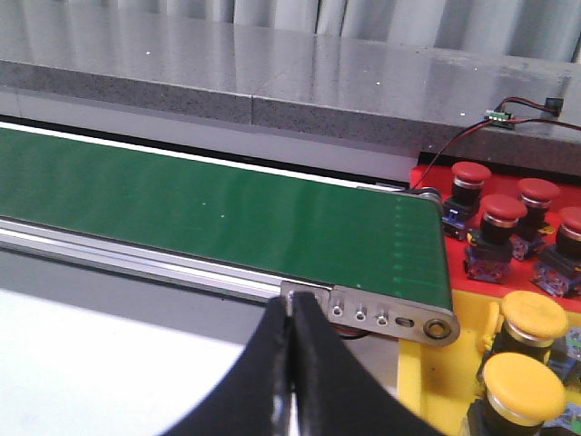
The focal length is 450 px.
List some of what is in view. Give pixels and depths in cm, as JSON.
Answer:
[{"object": "yellow tray", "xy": [428, 381], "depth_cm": 31.3}, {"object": "long green belt", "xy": [227, 213], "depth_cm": 36.1}, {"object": "bright red tray", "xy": [430, 178], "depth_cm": 56.2}]

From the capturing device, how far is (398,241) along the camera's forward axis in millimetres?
342

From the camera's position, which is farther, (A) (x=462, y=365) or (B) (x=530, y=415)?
(A) (x=462, y=365)

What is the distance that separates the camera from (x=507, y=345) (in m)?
0.29

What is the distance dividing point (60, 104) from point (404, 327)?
59.0 centimetres

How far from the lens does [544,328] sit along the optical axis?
0.27 meters

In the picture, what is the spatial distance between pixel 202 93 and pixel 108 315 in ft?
1.07

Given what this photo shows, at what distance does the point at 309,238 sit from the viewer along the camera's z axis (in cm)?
33.8

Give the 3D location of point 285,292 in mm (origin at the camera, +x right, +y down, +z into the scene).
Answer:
(-1, 57, 298)

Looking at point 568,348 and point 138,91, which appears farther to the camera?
point 138,91

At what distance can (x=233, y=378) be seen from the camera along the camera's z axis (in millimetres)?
76

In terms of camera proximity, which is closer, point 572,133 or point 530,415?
point 530,415

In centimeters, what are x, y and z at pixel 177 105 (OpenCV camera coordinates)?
(-14.6, -13.5, 59.5)

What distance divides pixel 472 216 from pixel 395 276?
0.674 ft

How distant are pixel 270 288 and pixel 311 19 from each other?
91.8cm

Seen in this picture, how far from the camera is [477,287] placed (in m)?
0.38

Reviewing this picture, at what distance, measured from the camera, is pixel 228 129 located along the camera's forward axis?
1.992 feet

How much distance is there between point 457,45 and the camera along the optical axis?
1.06 m
